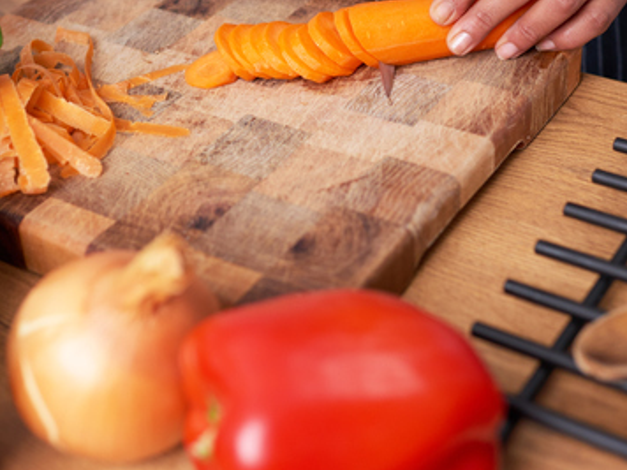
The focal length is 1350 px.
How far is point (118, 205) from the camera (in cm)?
77.3
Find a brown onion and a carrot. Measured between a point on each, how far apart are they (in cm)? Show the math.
Brown onion: pixel (108, 351), depth ~ 60.5 cm
Carrot: pixel (331, 43), depth ~ 86.0 cm
Difference across the image ~ 17.2 cm
Depth difference = 86.0 - 60.5 = 25.5 cm
Straight-line distance = sqrt(difference across the image**2 + depth difference**2) = sqrt(17.2**2 + 25.5**2) = 30.8 cm
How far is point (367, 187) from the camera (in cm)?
77.2
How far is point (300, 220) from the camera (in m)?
0.75
